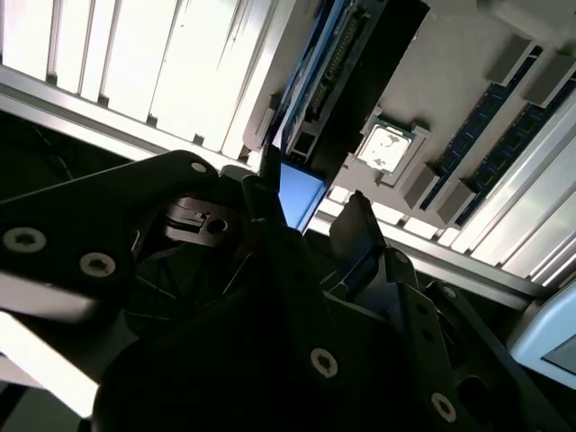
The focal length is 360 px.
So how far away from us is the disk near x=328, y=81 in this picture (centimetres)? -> 12.4 cm
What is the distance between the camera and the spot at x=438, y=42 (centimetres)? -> 25.2 cm
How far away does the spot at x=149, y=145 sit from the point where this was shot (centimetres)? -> 30.1 cm
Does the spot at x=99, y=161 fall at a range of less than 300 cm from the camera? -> Yes
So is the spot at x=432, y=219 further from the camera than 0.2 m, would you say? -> Yes
